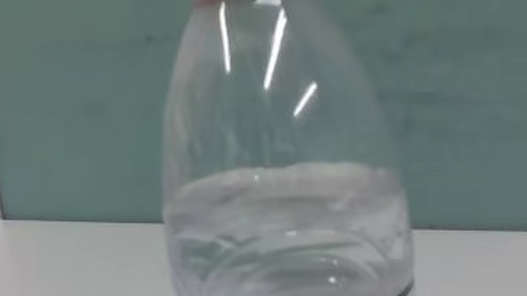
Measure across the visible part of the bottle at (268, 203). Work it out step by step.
Real size ≈ 5.9 cm
Edge pixels: (163, 213), (402, 192)
Size in the image = √((402 - 163)² + (213 - 192)²) = 240 px
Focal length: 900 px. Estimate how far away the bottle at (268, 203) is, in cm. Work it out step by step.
Distance = focal length × real size / size in the image = 900 × 5.9 / 240 = 22.1 cm
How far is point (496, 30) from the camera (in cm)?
60.9
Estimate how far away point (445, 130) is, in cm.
65.0
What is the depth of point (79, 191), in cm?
83.6
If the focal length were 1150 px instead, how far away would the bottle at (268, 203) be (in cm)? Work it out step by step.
Distance = focal length × real size / size in the image = 1150 × 5.9 / 240 = 28.3 cm
